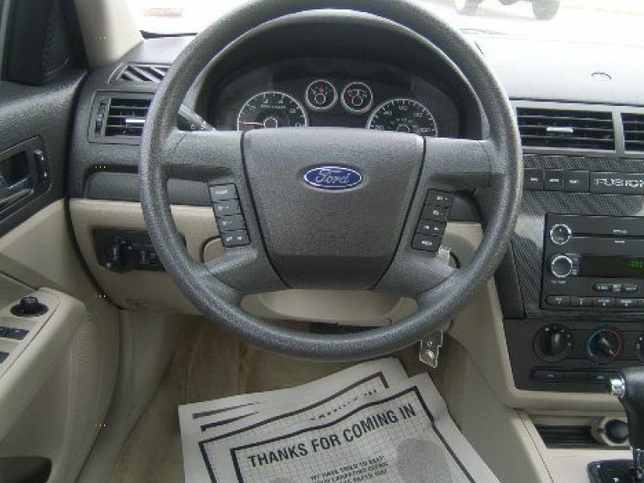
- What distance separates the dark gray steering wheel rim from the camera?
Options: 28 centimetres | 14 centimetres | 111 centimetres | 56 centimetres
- 111 centimetres
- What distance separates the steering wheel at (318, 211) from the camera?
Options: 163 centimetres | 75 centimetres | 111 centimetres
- 111 centimetres
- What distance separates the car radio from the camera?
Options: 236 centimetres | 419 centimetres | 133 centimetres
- 133 centimetres
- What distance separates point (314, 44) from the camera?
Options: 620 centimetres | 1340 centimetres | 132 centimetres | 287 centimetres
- 132 centimetres
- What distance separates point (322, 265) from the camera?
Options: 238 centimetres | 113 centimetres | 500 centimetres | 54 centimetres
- 113 centimetres
